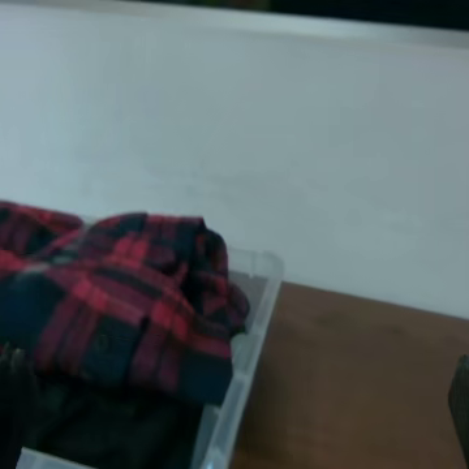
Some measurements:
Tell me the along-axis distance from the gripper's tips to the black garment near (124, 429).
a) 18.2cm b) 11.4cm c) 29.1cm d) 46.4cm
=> b
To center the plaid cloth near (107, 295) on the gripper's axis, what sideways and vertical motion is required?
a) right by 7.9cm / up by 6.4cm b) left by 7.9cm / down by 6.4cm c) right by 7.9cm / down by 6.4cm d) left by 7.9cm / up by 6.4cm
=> b
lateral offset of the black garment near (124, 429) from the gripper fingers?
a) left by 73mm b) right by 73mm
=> a
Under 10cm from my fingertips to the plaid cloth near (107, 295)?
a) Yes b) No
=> b
